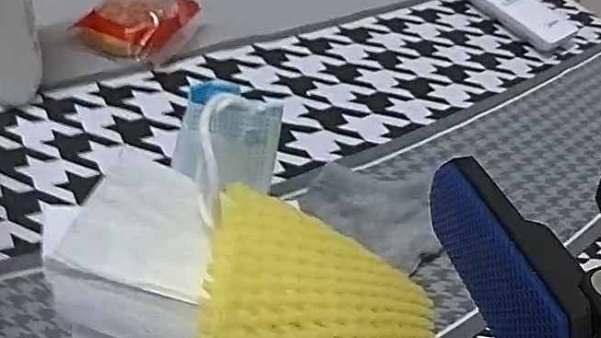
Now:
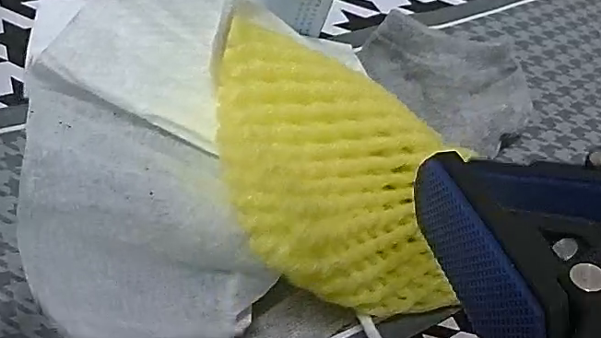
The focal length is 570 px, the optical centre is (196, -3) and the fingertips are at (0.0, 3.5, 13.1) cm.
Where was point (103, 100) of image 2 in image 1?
[104, 278]
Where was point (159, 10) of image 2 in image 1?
[138, 204]
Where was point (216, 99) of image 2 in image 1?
[188, 264]
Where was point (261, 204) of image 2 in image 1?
[231, 336]
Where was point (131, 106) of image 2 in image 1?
[125, 279]
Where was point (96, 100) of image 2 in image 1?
[98, 278]
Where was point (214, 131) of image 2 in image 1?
[189, 287]
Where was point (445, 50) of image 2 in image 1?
[372, 191]
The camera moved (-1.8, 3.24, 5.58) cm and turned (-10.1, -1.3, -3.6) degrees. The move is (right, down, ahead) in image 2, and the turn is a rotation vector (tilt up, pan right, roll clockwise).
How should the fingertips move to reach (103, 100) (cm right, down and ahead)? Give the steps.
Match in image 1: (104, 278)
Lens distortion: too large to triangulate
Depth ~ 12.7 cm
Right of the camera = (x - centre x) * depth / focal length = (103 - 196) * 12.7 / 570 = -2.1 cm
Down from the camera = (y - centre y) * depth / focal length = (100 - (-3)) * 12.7 / 570 = 2.3 cm
From the fingertips = (right, down, depth) - fingertips = (-2.1, 2.3, 12.7) - (0.0, 3.5, 13.1) = (-2.1, -1.2, -0.4) cm
Between the fingers? maybe
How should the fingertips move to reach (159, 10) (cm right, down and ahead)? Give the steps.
Match in image 1: (138, 204)
Lens distortion: too large to triangulate
Depth ~ 14.0 cm
Right of the camera = (x - centre x) * depth / focal length = (159 - 196) * 14.0 / 570 = -0.9 cm
Down from the camera = (y - centre y) * depth / focal length = (10 - (-3)) * 14.0 / 570 = 0.3 cm
From the fingertips = (right, down, depth) - fingertips = (-0.9, 0.3, 14.0) - (0.0, 3.5, 13.1) = (-0.9, -3.2, 0.9) cm
Between the fingers? no
